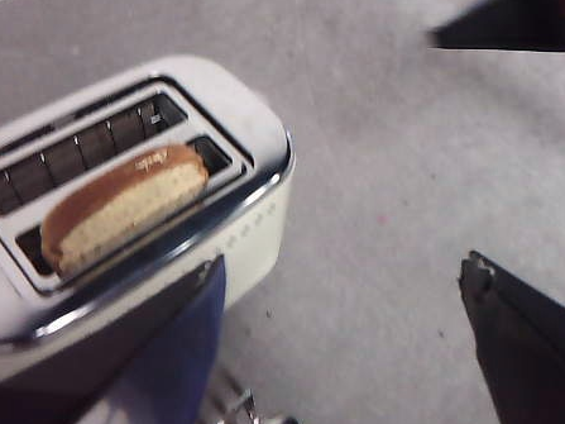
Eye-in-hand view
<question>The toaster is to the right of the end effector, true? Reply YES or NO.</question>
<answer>NO.</answer>
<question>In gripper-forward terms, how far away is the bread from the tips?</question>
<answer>Close to 19.3 centimeters.</answer>
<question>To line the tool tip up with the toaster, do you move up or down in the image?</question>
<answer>Down in the wrist-cam view.</answer>
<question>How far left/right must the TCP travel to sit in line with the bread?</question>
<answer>Approximately 12.9 centimeters left.</answer>
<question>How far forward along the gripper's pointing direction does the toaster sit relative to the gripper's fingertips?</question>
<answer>Looks like 16.1 centimeters.</answer>
